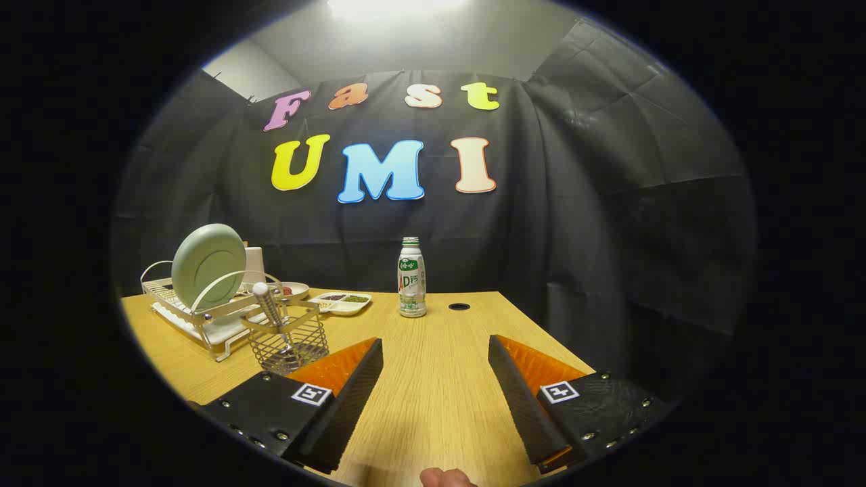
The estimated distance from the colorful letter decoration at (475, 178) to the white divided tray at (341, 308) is 70.4 cm.
